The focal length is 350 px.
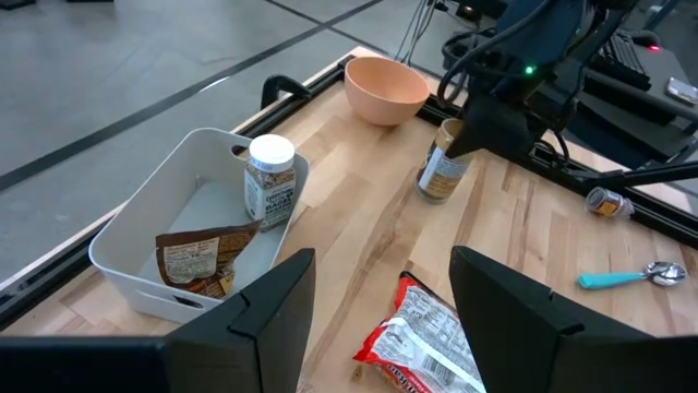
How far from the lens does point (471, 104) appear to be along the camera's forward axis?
375mm

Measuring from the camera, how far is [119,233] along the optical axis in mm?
301

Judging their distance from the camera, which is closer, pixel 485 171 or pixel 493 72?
pixel 493 72

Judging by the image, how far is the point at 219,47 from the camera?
241.6 cm

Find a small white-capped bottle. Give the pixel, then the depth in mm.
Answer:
[268,179], 354 mm

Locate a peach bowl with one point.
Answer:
(384,88)

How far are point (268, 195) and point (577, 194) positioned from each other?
0.55 m

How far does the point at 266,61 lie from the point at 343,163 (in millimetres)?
2154

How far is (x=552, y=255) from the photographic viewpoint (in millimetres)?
504

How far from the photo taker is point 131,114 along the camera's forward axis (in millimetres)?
1784

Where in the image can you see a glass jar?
(438, 173)

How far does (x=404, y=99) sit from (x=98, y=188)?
1387mm

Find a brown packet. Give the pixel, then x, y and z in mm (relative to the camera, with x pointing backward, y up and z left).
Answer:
[202,257], at (-282, -46, 120)

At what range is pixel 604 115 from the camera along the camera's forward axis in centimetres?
140.4

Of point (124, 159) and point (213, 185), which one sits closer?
point (213, 185)

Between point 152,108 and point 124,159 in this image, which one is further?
point 152,108

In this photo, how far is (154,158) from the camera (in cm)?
160.3

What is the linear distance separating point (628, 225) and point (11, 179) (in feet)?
6.51

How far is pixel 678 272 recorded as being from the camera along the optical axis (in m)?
0.51

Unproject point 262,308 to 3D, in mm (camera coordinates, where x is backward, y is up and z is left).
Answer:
(-67, -21, 17)

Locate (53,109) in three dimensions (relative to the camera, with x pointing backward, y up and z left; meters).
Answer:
(-1.692, 0.437, 1.445)
